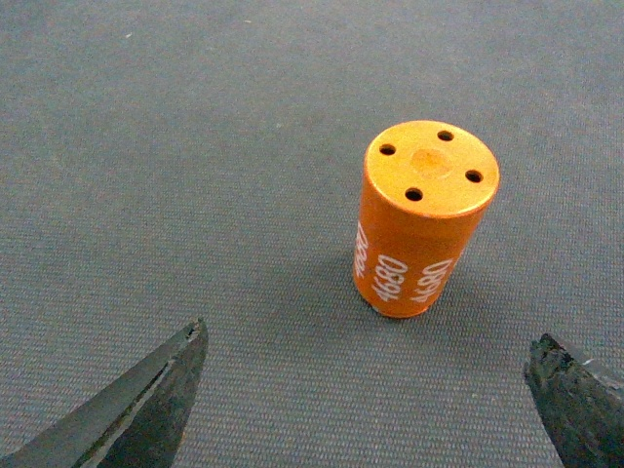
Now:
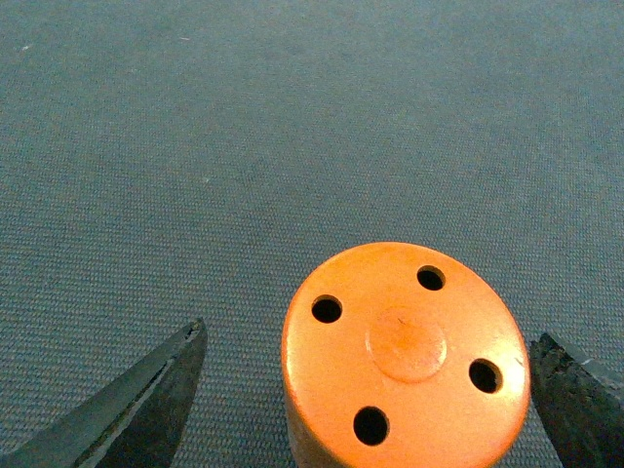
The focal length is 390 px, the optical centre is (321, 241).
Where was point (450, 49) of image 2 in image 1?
[471, 17]
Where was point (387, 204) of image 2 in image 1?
hidden
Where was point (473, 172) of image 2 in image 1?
[487, 113]
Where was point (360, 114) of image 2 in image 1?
[394, 74]
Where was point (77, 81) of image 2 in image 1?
[170, 59]
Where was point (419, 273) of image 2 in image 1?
[438, 134]
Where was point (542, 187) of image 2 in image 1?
[544, 123]
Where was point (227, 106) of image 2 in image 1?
[288, 72]
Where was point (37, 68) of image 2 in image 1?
[139, 51]
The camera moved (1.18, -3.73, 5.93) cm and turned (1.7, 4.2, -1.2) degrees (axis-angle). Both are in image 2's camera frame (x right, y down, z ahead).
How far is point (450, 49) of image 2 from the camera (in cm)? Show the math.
Match in image 1: (471, 17)
Lens distortion: small
Corrected for the turn = (471, 17) rotated by (-1.7, -4.2, 1.2) degrees = (441, 40)
Parallax in x = 441 - 450 = -9 px, too small to triangulate
Depth by eye ≈ 28.2 cm
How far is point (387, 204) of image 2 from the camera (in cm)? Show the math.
Match in image 1: hidden, so can't triangulate
Depth by eye ≈ 18.3 cm
